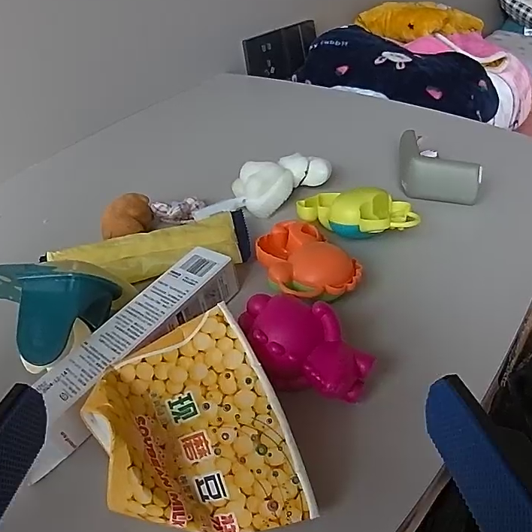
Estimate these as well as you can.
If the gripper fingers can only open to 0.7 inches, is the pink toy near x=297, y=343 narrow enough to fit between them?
No
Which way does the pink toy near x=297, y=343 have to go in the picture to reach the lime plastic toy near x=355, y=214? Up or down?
Up
